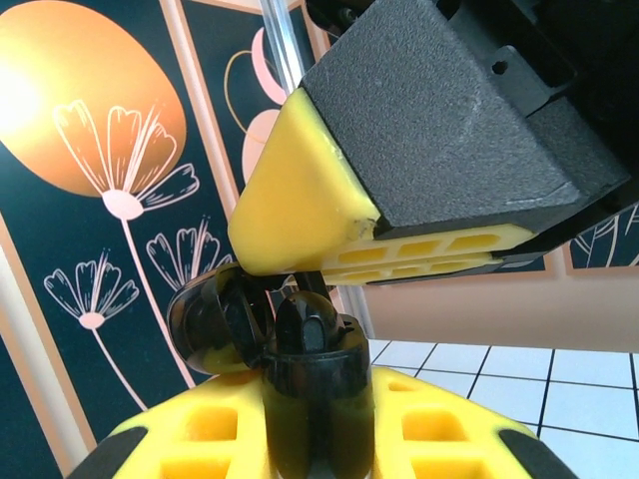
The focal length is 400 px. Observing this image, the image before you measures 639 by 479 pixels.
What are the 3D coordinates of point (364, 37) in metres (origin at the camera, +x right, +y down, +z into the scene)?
(0.009, -0.039, 0.076)

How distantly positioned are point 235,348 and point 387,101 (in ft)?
0.174

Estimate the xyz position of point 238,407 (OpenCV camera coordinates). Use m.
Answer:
(-0.014, 0.029, 0.069)

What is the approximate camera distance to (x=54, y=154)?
0.487 metres

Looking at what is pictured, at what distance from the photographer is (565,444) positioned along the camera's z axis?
459 mm

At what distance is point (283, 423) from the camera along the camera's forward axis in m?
0.064

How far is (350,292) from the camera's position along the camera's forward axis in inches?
36.44

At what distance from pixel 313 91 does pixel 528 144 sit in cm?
4.0

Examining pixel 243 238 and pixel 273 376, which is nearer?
pixel 273 376

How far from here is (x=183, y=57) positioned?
654 mm

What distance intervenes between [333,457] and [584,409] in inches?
23.08

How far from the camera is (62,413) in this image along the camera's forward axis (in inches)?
18.27

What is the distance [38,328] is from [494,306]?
73.4 cm

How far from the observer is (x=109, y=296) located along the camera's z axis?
1.711 feet

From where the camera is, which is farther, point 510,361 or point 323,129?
point 510,361

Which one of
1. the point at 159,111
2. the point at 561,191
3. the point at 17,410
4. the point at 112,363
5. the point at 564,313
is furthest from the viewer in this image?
the point at 564,313

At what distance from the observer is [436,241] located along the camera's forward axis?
78 mm

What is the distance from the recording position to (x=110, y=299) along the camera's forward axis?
1.709 ft

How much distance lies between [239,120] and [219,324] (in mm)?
721

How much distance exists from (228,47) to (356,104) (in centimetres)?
76.5

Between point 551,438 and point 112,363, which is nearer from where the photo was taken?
point 551,438

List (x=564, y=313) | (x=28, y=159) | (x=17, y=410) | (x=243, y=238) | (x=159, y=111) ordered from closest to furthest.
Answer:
(x=243, y=238) → (x=17, y=410) → (x=28, y=159) → (x=159, y=111) → (x=564, y=313)

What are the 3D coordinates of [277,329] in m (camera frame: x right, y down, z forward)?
(-0.007, 0.016, 0.072)
